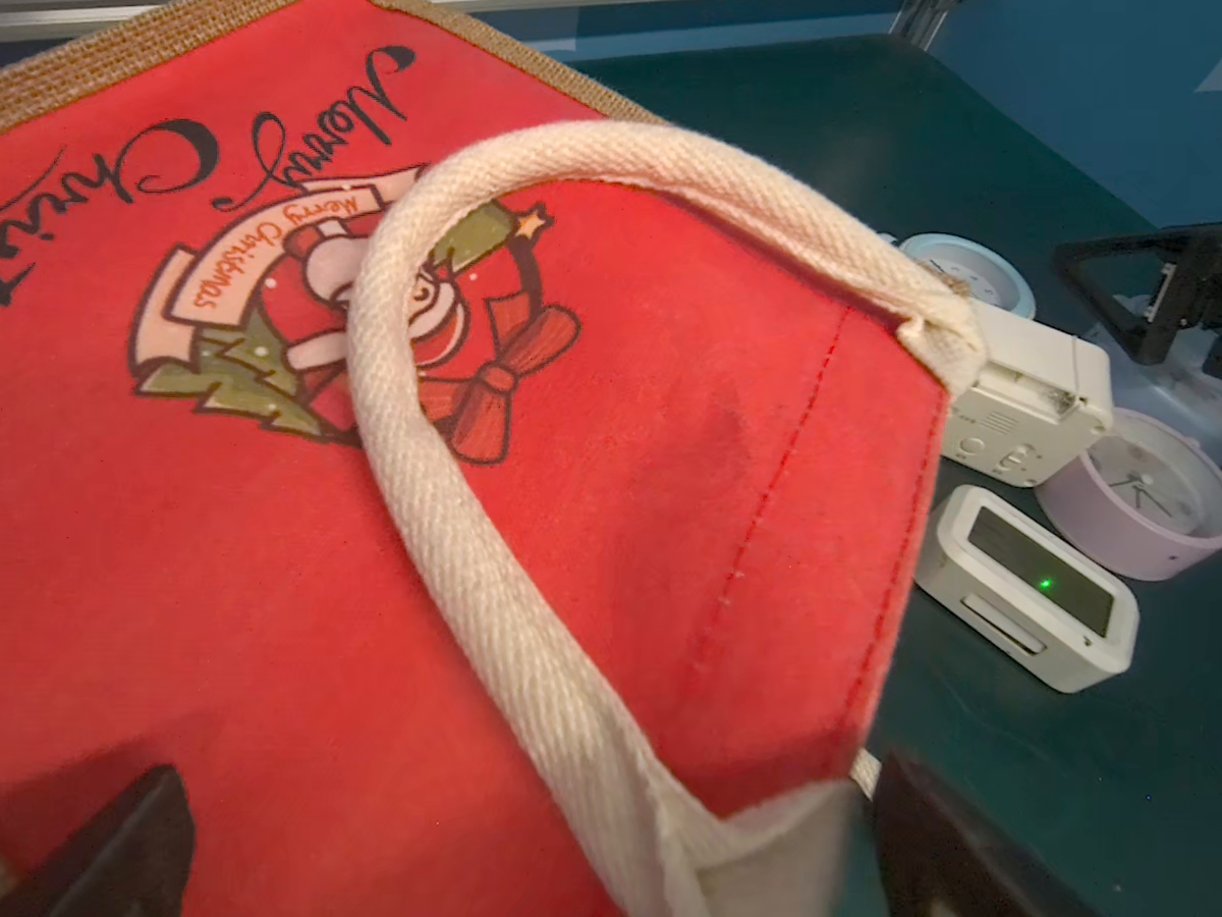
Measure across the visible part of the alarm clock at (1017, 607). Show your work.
Real span ≈ 5.6 cm
Opposite edges: (993, 643), (1063, 542)
Apparent span = sqrt((1063 - 993)^2 + (643 - 542)^2) = 123 px
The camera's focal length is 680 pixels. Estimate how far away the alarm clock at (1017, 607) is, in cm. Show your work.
Distance from the camera = focal length * real span / apparent span = 680 * 5.6 / 123 = 31.0 cm
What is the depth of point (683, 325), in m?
0.157
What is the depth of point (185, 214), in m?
0.168
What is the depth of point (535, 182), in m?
0.173
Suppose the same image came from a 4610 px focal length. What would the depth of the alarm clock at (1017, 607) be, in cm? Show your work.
Distance from the camera = focal length * real span / apparent span = 4610 * 5.6 / 123 = 209.9 cm
